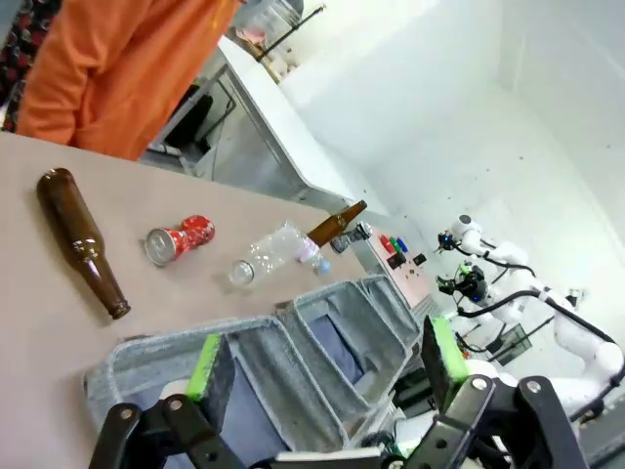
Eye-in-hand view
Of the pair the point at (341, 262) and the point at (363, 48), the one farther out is the point at (363, 48).
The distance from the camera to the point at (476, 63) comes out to 8.9 feet.
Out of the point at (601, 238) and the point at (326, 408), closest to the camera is the point at (326, 408).
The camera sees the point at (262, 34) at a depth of 9.0 feet.
